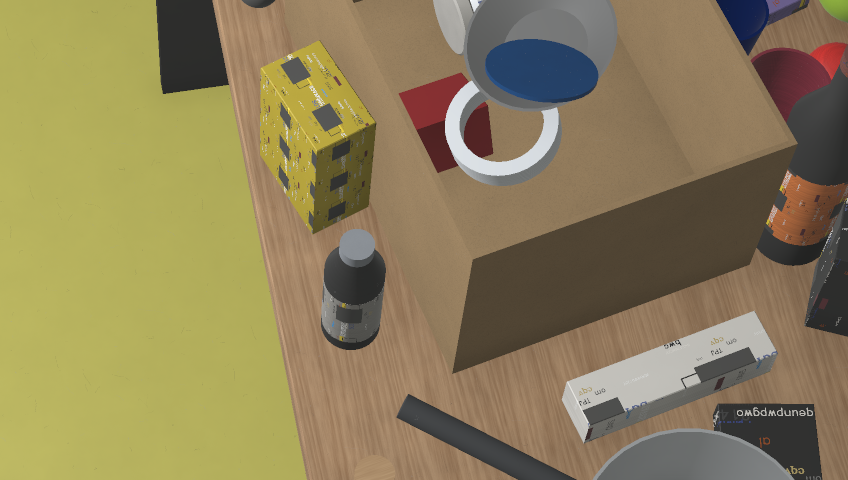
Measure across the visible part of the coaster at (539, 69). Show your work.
Physical span ≈ 9.8 cm
Opposite edges: (485, 63), (597, 77)
Span in the image = √((597 - 485)² + (77 - 63)²) = 113 px
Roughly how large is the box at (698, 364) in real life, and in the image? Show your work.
Physical span ≈ 19.1 cm
Opposite edges: (570, 414), (768, 337)
Span in the image = √((768 - 570)² + (414 - 337)²) = 212 px
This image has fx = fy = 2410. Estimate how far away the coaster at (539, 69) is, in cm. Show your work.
Depth = focal length × physical span / span in the image = 2410 × 9.8 / 113 = 209.0 cm
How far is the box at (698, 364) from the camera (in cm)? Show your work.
Depth = focal length × physical span / span in the image = 2410 × 19.1 / 212 = 217.1 cm
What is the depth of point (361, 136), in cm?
209.5
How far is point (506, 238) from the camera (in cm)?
221.3
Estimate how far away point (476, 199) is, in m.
2.230
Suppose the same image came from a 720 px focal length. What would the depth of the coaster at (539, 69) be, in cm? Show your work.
Depth = focal length × physical span / span in the image = 720 × 9.8 / 113 = 62.4 cm
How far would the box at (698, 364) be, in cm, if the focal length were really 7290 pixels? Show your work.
Depth = focal length × physical span / span in the image = 7290 × 19.1 / 212 = 656.8 cm
